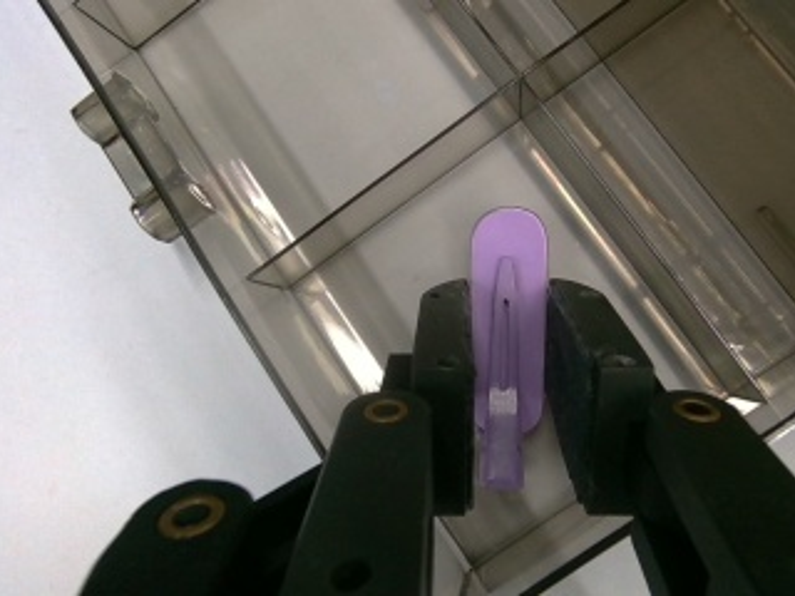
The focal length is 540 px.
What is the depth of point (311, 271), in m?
0.12
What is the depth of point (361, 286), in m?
0.12
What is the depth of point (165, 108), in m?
0.13
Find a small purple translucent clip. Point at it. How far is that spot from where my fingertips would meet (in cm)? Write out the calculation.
Where the fingertips would meet: at (508, 329), depth ~ 11.2 cm
Small purple translucent clip: at (508, 242), depth ~ 9.1 cm
Ahead = object depth - fingertip depth = 9.1 - 11.2 = -2.1 cm
Right of the fingertips ~ -0.2 cm
Down from the fingertips ~ -1.6 cm
Distance = sqrt(ahead**2 + right**2 + down**2) = sqrt((-2.1)**2 + (-0.2)**2 + (-1.6)**2) = 2.6 cm
